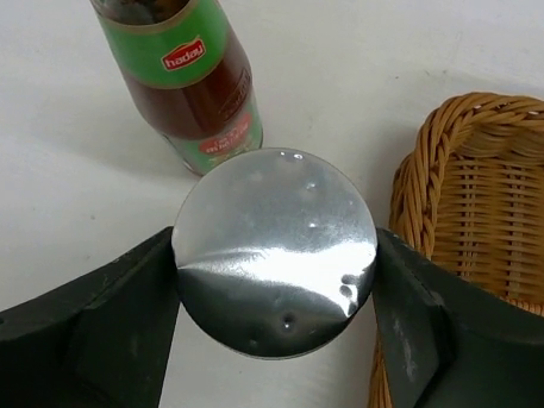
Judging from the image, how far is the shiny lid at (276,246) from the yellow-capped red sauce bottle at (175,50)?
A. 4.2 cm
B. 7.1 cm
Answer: B.
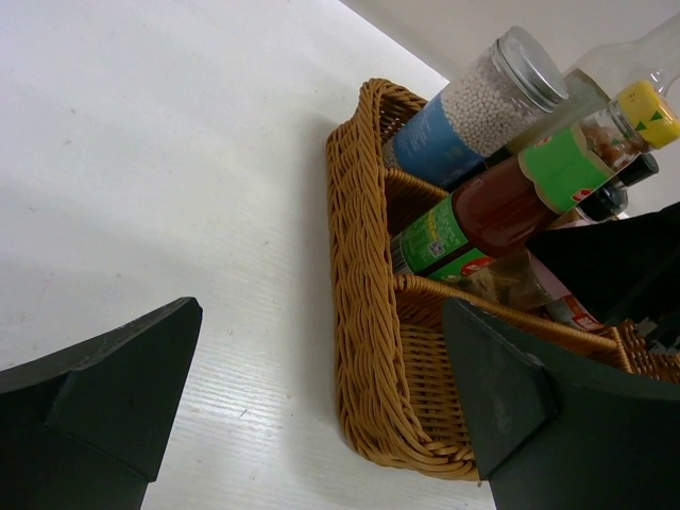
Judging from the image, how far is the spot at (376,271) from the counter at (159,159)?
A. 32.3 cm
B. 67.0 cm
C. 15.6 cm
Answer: C.
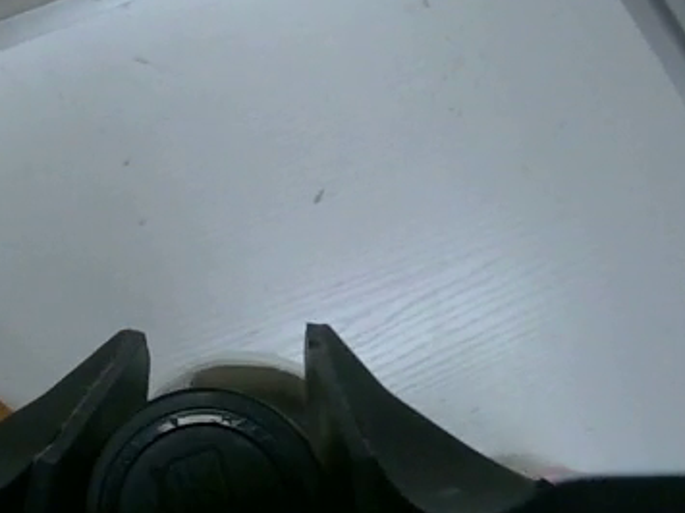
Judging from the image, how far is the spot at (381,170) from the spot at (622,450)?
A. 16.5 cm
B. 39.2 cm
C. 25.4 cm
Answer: A.
